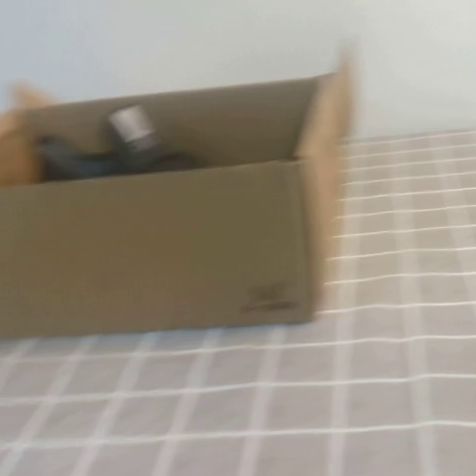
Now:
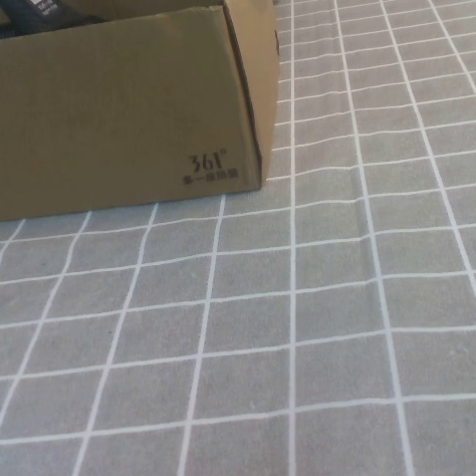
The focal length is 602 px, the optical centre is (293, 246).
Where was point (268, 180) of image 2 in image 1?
[318, 313]
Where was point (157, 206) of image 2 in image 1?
[212, 331]
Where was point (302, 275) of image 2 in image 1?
[350, 414]
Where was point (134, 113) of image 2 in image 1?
[203, 248]
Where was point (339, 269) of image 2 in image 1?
[387, 411]
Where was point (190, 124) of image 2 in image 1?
[252, 259]
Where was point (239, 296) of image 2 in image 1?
[288, 431]
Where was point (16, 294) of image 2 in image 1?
[75, 411]
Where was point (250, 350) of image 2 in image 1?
out of view
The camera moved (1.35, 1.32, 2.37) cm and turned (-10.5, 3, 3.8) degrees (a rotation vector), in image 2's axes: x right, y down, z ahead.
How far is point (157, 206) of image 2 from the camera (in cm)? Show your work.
In image 1: (212, 331)
Lens distortion: small
With the camera's turn undone = (212, 331) rotated by (10.5, -3, -3.8) degrees = (183, 227)
Disparity in x = 183 - 157 = 26 px
Pixels from centre = 183 - 293 = -110 px
Depth = (focal length * move right - pixels from centre * move ahead) / disparity = (602 * 1.35 - (-110) * 2.37) / 26 = (812.7 - (-260.7)) / 26 = 1073.4 / 26 = 41.3 cm
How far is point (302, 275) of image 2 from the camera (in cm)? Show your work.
In image 1: (350, 414)
Lens distortion: small
With the camera's turn undone = (350, 414) rotated by (10.5, -3, -3.8) degrees = (324, 296)
Disparity in x = 324 - 302 = 22 px
Pixels from centre = 324 - 293 = 31 px
Depth = (focal length * move right - pixels from centre * move ahead) / disparity = (602 * 1.35 - 31 * 2.37) / 22 = (812.7 - 73.47) / 22 = 739.23 / 22 = 33.6 cm
